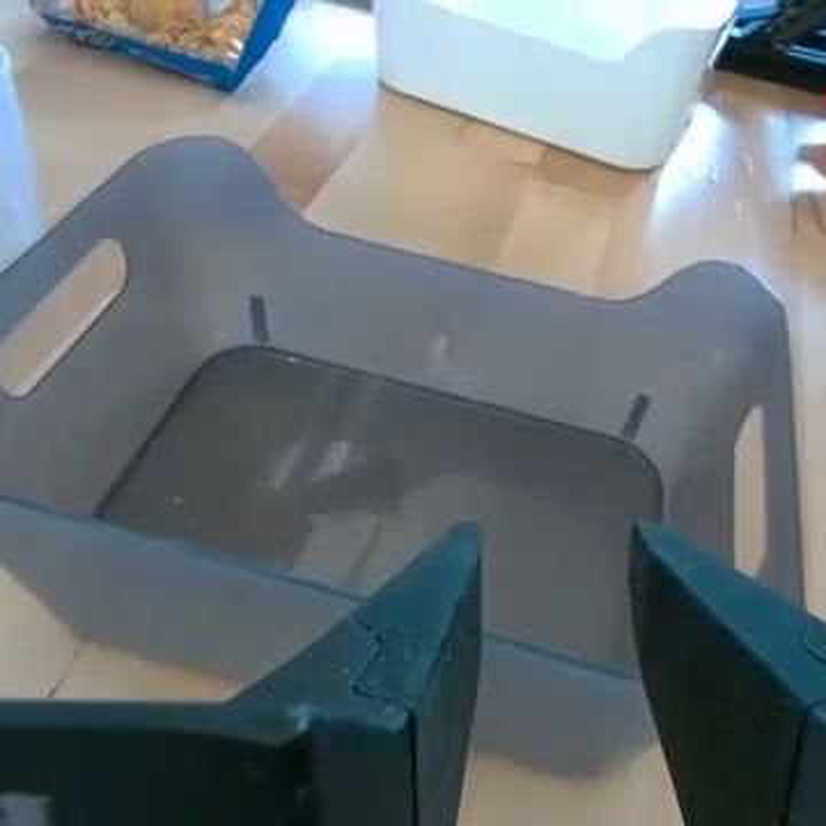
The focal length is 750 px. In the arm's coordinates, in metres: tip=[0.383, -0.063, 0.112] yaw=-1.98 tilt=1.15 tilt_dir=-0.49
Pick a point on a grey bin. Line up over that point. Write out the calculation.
Grey bin: pixel (430, 437)
Spot straight below the gripper: (506, 665)
Offset right in the picture ~ -0.012 m
Offset up in the picture ~ 0.123 m
Picture right, in the arm's axes = (cos(yaw), sin(yaw)) = (cos(-1.98), sin(-1.98)) = (-0.398, -0.917)
Picture up, in the arm's axes = (-sin(yaw), cos(yaw)) = (0.917, -0.398)
Move = offset right * picture right + offset up * picture up = -0.012 * (-0.398, -0.917) + 0.123 * (0.917, -0.398) = (0.118, -0.038) m
Goal = tip + move = (0.383, -0.063) + (0.118, -0.038) = (0.501, -0.101) m
Distance to move = sqrt(0.118**2 + (-0.038)**2) = 0.124 m
Lined up to begin with (within 0.02 m)? 0.124 >= 0.02, so no
